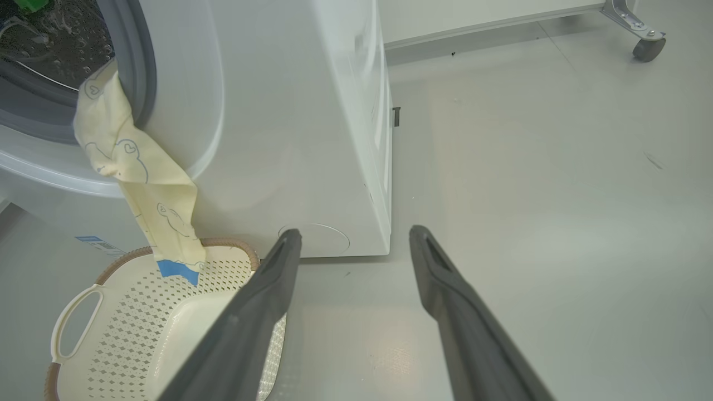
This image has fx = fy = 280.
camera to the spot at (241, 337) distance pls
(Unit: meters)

Around 0.064 meters

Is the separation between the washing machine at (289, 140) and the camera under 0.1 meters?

No

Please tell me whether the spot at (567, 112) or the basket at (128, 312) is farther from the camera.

The spot at (567, 112)

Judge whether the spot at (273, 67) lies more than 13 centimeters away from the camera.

Yes

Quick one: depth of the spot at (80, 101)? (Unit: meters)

Around 0.271 meters

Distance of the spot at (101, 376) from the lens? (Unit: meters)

Around 0.383 meters

